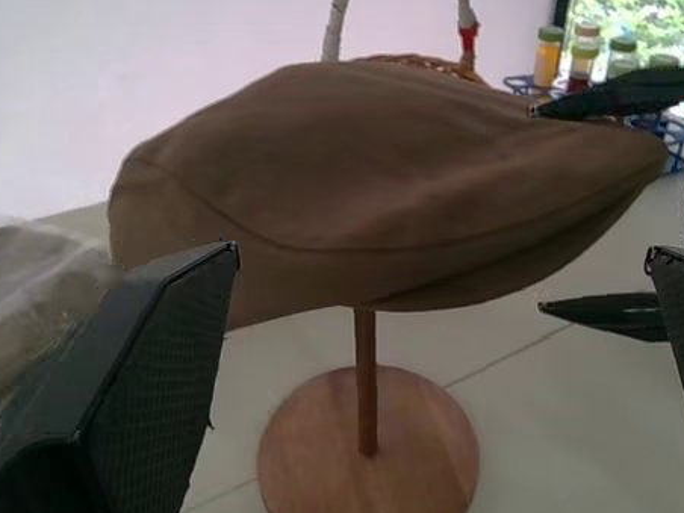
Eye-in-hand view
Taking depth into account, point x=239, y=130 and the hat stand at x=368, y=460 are 24cm apart.
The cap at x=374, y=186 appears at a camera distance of 20cm.
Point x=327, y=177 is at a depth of 21cm.
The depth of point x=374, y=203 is 20cm.
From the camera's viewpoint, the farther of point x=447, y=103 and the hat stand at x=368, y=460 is the hat stand at x=368, y=460.
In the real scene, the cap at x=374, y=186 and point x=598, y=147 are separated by 8cm, point to point.
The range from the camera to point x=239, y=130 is 22cm.
